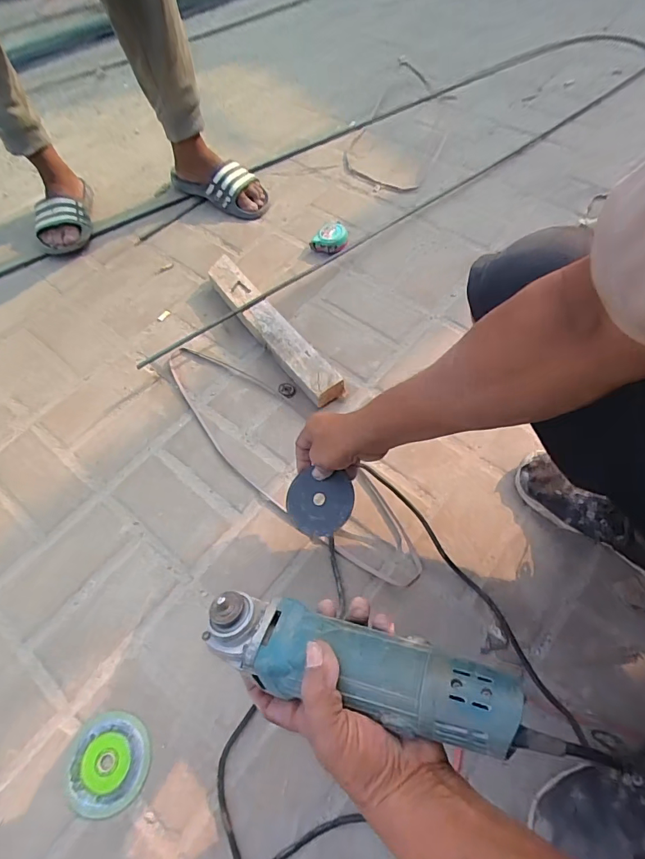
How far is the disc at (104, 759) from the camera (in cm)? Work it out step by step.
Endpoints: (107, 712), (107, 818)
Physical span ≈ 13.1 cm
Span in the image = 818 − 712 = 106 px
Focal length ≈ 450 px
Depth = focal length × physical span ÷ span in the image = 450 × 13.1 ÷ 106 = 55.6 cm
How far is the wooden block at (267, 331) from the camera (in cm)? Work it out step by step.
Endpoints: (211, 266), (337, 399)
Physical span ≈ 34.5 cm
Span in the image = √((337 − 211)² + (399 − 266)²) = 183 px
Depth = focal length × physical span ÷ span in the image = 450 × 34.5 ÷ 183 = 84.8 cm
